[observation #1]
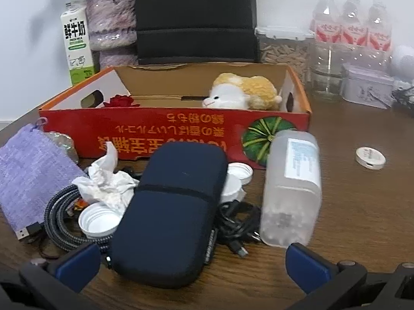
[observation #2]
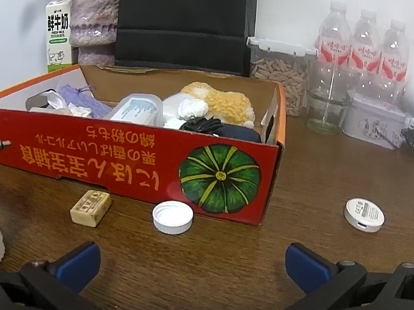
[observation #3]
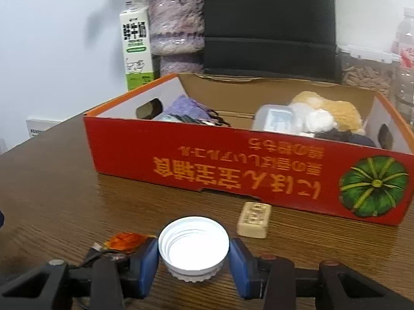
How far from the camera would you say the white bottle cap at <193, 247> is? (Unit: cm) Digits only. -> 14.8
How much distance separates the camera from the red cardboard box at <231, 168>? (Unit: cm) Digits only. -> 24.5
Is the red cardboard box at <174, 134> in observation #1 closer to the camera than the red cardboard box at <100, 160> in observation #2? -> No
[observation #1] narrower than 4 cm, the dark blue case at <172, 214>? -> No
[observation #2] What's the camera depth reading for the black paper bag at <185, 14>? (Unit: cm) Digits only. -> 44.7
